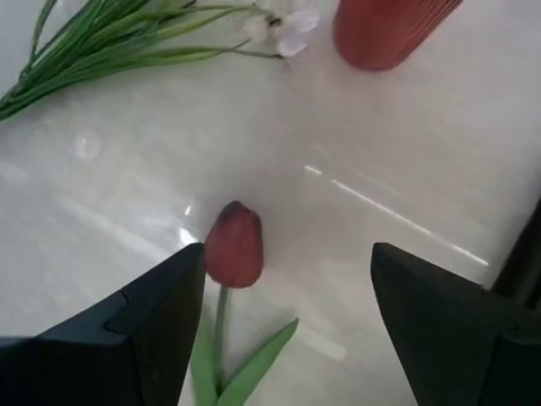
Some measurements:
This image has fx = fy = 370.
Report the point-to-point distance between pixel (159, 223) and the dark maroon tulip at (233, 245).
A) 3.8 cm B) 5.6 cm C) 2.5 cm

B) 5.6 cm

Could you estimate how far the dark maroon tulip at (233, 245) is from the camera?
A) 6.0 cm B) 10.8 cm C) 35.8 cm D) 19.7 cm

D) 19.7 cm

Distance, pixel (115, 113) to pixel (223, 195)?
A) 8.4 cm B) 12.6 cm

A) 8.4 cm

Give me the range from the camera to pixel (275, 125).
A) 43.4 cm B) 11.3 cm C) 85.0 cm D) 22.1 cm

D) 22.1 cm

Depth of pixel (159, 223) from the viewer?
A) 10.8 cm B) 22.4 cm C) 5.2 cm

B) 22.4 cm

